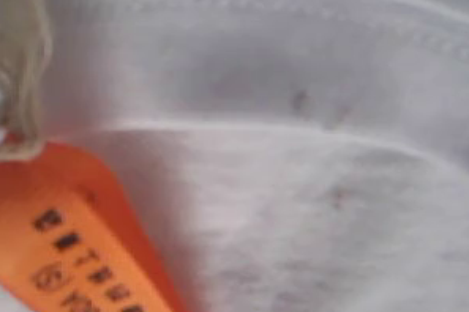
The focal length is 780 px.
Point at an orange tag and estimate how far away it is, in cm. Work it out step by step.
Location: (49, 224)
Edge pixels: (27, 305), (145, 236)
Size in the image = sqrt((145 - 27)^2 + (305 - 236)^2) = 137 px
True size ≈ 1.6 cm
Distance = focal length * true size / size in the image = 780 * 1.6 / 137 = 9.1 cm
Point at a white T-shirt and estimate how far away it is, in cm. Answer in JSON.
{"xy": [382, 74], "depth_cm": 8.9}
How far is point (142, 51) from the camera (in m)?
0.087
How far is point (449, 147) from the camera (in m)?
0.094
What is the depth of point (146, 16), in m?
0.085
